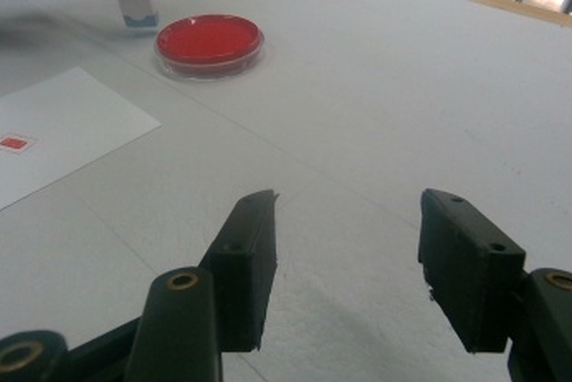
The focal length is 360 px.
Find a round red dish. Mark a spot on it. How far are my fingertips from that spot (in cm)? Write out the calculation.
Where the fingertips would meet: at (345, 219), depth ≈ 11.2 cm
Round red dish: at (209, 45), depth ≈ 26.0 cm
Ahead = object depth - fingertip depth = 26.0 - 11.2 = 14.8 cm
Right of the fingertips ≈ -8.7 cm
Down from the fingertips ≈ -11.7 cm
Total distance = √(ahead² + right² + down²) = √(14.8² + (-8.7)² + (-11.7)²) = 20.8 cm
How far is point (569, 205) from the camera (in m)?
0.179
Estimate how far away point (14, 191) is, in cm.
17.7
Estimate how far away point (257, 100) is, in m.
0.235
